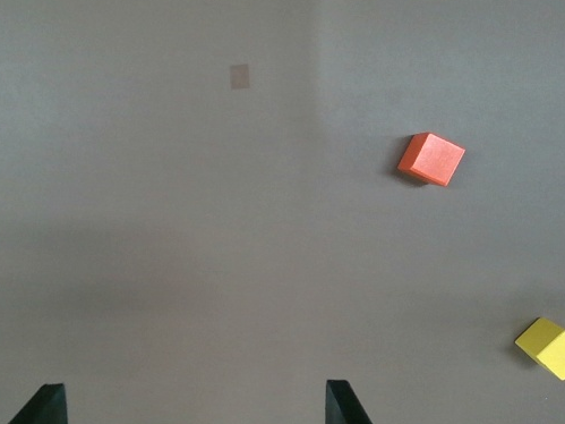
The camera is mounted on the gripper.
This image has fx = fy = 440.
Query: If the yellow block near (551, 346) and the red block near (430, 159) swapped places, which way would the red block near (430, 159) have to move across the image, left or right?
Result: Right
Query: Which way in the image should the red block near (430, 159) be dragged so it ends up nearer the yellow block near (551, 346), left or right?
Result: Right
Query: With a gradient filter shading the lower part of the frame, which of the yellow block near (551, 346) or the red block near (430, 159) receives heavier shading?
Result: The yellow block
